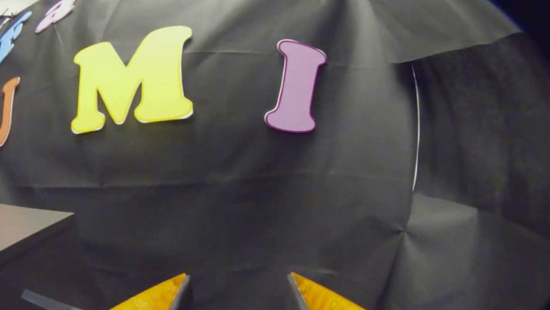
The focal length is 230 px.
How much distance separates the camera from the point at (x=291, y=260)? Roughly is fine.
Around 66 cm.
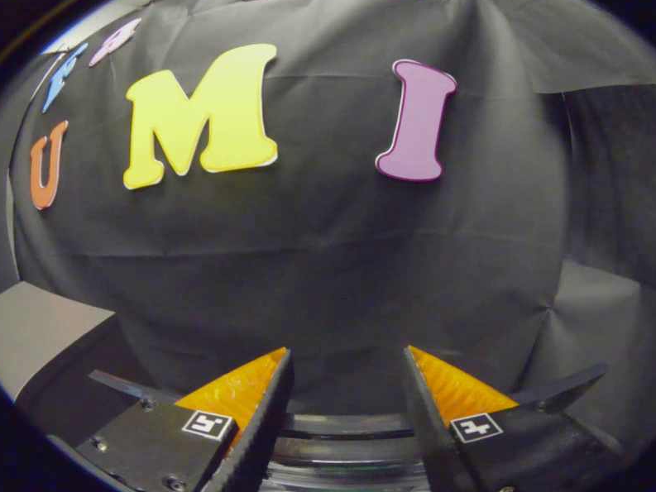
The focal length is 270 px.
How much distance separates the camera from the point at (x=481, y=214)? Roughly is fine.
Around 47 cm.
